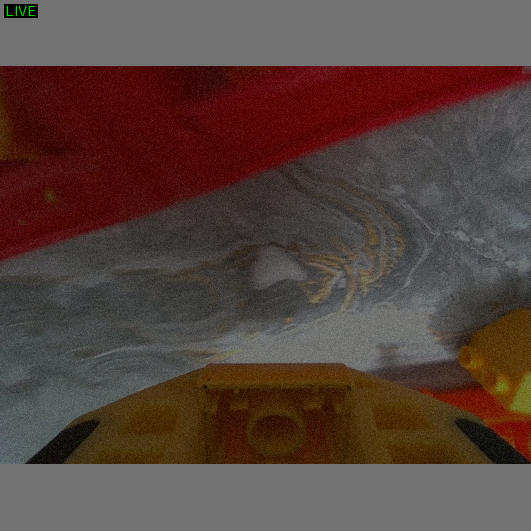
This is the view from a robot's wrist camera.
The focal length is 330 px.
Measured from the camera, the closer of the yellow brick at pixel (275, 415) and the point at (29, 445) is the yellow brick at pixel (275, 415).
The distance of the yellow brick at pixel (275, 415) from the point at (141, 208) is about 7cm.
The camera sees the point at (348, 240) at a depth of 13cm.
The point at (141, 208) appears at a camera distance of 10cm.
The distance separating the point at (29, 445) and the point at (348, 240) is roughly 18cm.
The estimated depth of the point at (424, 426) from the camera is 6cm.
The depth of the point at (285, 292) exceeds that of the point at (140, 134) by 7cm.
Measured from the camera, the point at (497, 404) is 13cm away.
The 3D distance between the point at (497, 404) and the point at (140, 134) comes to 16cm.
